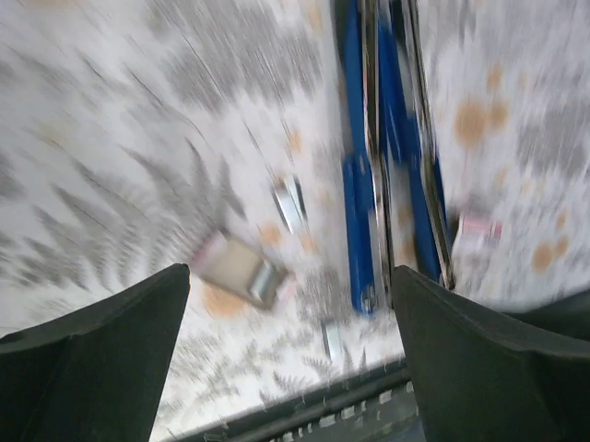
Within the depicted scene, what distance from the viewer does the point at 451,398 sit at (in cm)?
9.4

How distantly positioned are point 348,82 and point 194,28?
121 millimetres

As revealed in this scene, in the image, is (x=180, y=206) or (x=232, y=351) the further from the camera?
(x=232, y=351)

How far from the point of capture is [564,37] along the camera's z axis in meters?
0.400

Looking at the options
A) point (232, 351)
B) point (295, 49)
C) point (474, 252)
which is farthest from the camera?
point (474, 252)

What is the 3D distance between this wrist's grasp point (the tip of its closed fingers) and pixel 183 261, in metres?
0.144

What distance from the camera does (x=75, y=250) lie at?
0.775 ft

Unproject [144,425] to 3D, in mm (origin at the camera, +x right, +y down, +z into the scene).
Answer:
(-46, 61, 108)

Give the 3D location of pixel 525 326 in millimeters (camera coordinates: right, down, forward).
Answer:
(55, 24, 85)

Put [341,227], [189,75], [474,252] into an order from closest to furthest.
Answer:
1. [189,75]
2. [341,227]
3. [474,252]

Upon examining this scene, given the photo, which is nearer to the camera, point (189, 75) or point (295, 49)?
point (189, 75)

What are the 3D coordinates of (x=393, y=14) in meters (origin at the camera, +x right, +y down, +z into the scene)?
(0.075, -0.165, 0.277)

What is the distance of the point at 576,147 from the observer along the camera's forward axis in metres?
0.446

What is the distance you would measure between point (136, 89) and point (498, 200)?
0.377 meters

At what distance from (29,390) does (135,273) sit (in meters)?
0.206

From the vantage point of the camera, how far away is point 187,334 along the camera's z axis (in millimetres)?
279

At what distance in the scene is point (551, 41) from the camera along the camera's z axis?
15.46 inches

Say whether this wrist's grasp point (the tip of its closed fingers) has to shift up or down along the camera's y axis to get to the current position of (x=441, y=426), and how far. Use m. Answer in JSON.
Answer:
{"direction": "down", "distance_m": 0.039}

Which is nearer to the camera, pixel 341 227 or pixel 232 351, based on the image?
pixel 232 351

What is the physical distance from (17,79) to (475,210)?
1.336ft

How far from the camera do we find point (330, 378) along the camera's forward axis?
13.63 inches

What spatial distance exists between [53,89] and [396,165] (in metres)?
0.268

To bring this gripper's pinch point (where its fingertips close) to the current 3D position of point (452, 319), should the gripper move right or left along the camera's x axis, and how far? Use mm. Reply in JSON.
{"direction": "right", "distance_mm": 44}

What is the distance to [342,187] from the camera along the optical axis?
0.314 m

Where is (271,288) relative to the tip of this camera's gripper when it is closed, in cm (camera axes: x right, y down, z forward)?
(-1.8, 3.4, 14.9)

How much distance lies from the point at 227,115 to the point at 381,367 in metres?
0.290

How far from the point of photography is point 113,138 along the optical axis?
23.4 centimetres
